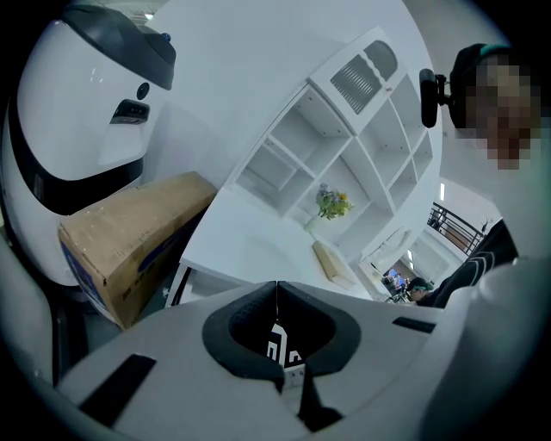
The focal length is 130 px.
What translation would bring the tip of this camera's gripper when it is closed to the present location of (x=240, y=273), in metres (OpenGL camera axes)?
(-0.079, -0.047, -0.122)

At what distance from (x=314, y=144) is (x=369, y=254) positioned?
1.659 metres

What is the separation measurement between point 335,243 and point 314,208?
0.497 metres

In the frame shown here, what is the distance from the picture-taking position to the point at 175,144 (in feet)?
1.814

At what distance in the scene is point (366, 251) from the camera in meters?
1.504

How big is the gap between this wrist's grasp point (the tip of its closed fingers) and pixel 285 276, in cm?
22.8

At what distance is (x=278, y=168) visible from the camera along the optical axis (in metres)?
0.755

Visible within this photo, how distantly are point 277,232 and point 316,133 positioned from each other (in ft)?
2.067

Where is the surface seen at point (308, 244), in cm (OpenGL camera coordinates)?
(16.4, -12.3, -67.5)

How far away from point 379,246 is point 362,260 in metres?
0.319

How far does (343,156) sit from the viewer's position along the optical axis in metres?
0.746

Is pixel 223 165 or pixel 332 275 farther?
pixel 223 165

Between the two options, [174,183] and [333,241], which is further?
[333,241]

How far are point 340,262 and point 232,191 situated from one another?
630 mm

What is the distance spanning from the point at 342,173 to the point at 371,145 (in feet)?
1.123

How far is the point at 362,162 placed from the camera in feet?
2.065

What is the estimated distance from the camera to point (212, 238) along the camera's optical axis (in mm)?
250

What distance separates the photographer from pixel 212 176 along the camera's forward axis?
685mm

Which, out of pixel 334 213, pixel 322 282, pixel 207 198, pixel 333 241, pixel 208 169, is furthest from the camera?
pixel 333 241

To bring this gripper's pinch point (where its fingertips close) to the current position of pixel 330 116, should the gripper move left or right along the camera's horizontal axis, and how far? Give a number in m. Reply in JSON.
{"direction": "right", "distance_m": 0.222}

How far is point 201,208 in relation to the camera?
0.522 m

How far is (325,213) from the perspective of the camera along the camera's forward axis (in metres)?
0.832

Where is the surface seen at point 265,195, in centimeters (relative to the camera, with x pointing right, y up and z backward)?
(-7.3, 15.0, -75.5)

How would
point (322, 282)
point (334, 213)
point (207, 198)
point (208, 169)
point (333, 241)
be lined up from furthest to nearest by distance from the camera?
point (333, 241) → point (334, 213) → point (208, 169) → point (207, 198) → point (322, 282)

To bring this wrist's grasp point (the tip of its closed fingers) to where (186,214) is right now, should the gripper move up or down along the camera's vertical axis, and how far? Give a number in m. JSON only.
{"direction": "up", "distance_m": 0.078}

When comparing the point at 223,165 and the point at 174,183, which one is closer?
the point at 174,183

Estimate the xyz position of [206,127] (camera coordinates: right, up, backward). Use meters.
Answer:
(-0.385, 0.506, -0.553)
